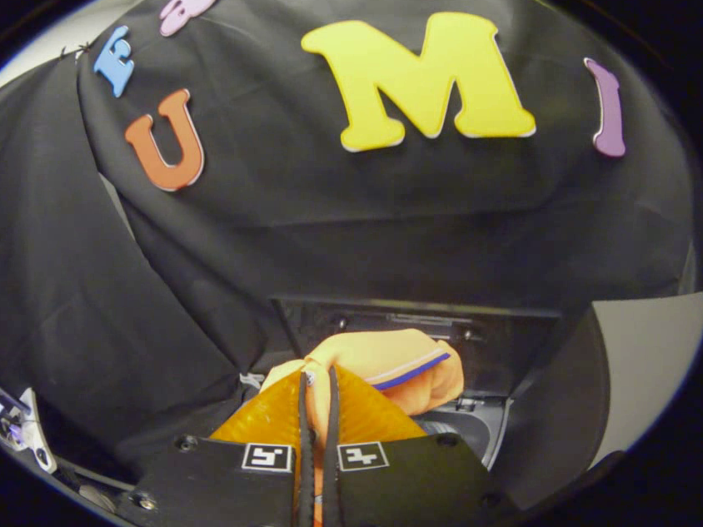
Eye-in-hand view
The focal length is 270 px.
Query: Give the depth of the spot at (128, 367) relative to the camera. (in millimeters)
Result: 714 millimeters.
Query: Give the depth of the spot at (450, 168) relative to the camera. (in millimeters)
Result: 424 millimeters.
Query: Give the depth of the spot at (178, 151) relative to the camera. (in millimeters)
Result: 488 millimeters.
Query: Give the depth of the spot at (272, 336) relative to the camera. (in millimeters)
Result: 1034 millimeters.
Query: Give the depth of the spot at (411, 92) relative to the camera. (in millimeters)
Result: 333 millimeters.
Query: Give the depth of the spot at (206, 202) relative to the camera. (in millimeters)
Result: 596 millimeters.
